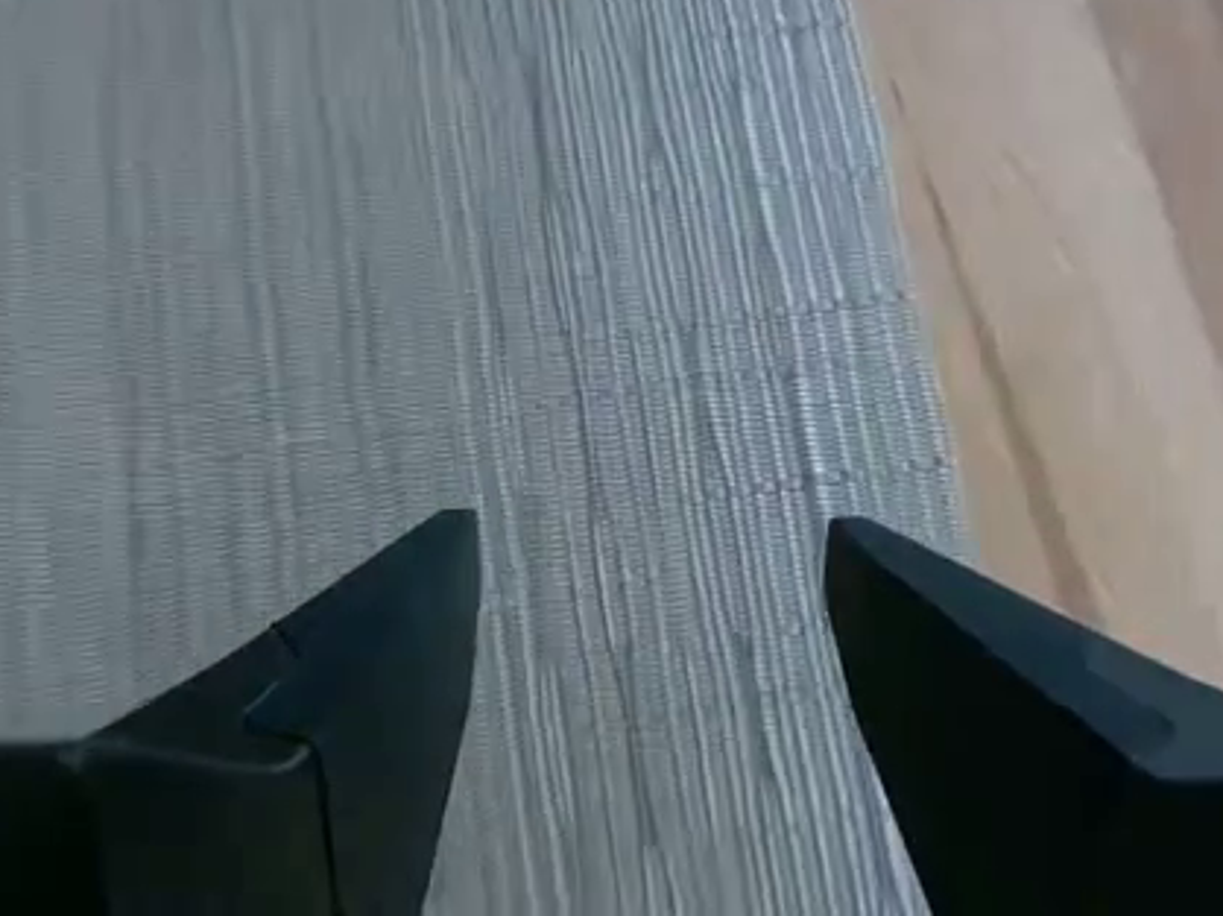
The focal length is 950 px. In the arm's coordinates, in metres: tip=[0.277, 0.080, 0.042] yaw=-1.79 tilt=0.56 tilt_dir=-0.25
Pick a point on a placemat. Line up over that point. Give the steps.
Placemat: at (162, 273)
Where the gripper would land: (628, 565)
Error right in the image ≈ -0.083 m
Error up in the image ≈ 0.051 m
Image right, in the arm's axes = (cos(yaw), sin(yaw)) = (cos(-1.79), sin(-1.79)) = (-0.217, -0.976)
Image up, in the arm's axes = (-sin(yaw), cos(yaw)) = (0.976, -0.217)
Move = error right × image right + error up × image up = -0.083 × (-0.217, -0.976) + 0.051 × (0.976, -0.217) = (0.068, 0.070) m
Goal = tip + move = (0.277, 0.080) + (0.068, 0.070) = (0.345, 0.150) m
Distance to move = √(0.068² + 0.070²) = 0.098 m
Already lined up (within 0.02 m)? 0.098 ≥ 0.02, so no
